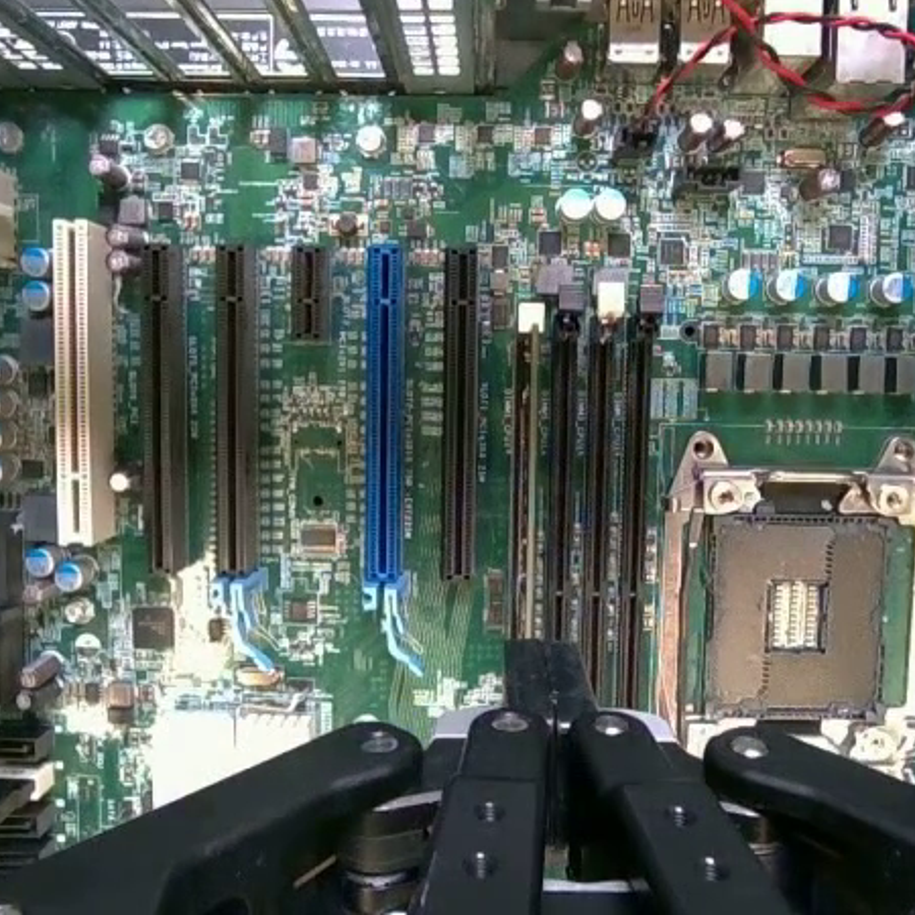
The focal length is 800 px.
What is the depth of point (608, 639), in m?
0.22
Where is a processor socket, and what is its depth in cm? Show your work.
Location: (802, 623)
Edge pixels: (795, 715), (803, 516)
Apparent span = √((803 - 795)² + (715 - 516)²) = 199 px
Physical span ≈ 5.7 cm
Distance = focal length × physical span / apparent span = 800 × 5.7 / 199 = 22.9 cm
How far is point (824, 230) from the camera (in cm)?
21.8
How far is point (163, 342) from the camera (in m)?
0.21
